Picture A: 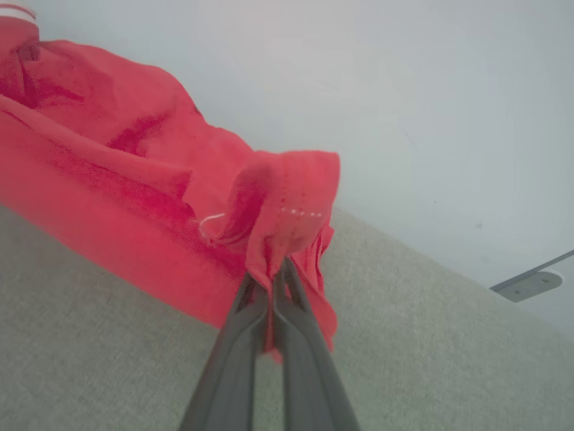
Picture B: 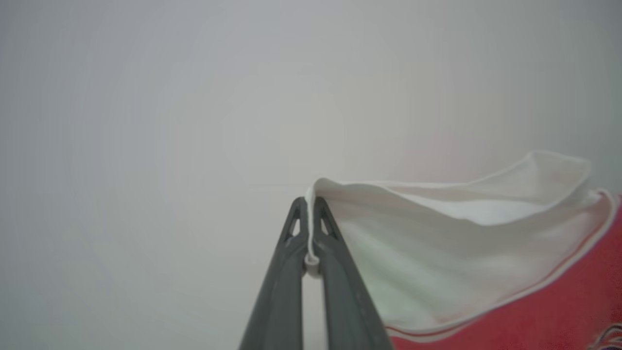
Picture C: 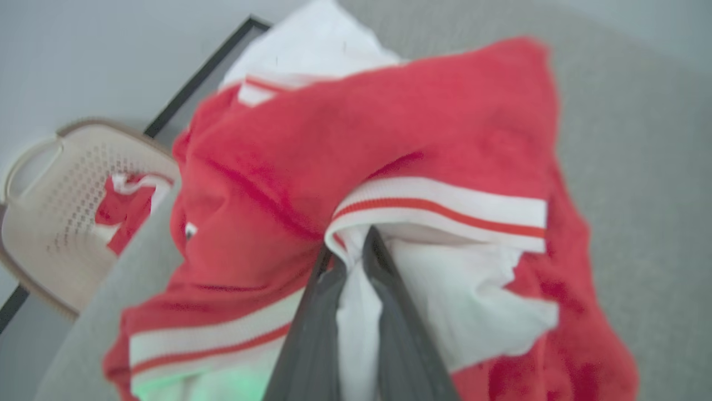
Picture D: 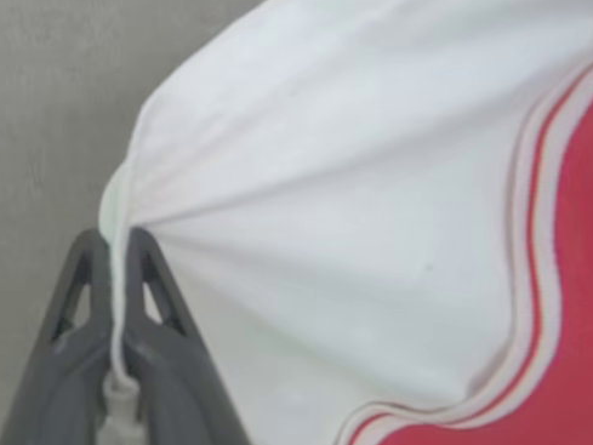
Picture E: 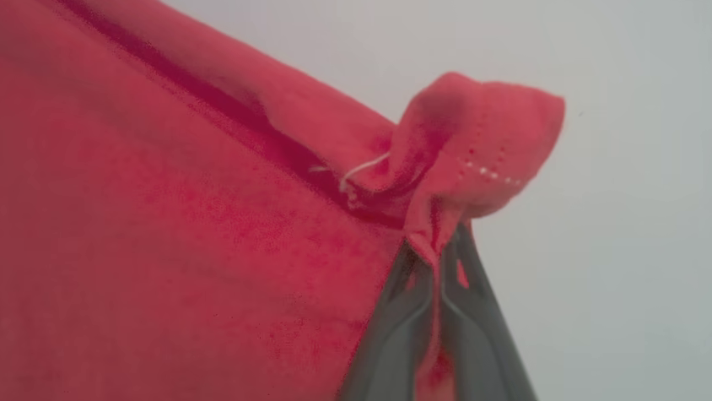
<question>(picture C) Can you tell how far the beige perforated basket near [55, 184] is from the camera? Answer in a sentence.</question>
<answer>The beige perforated basket near [55, 184] appears at a camera distance of 0.398 meters.</answer>
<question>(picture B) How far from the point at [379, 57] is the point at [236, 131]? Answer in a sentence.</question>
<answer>Taking depth into account, the point at [236, 131] and the point at [379, 57] are 0.259 meters apart.</answer>
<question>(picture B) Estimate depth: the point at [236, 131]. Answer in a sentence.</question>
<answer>The distance from the camera to the point at [236, 131] is 0.360 meters.</answer>
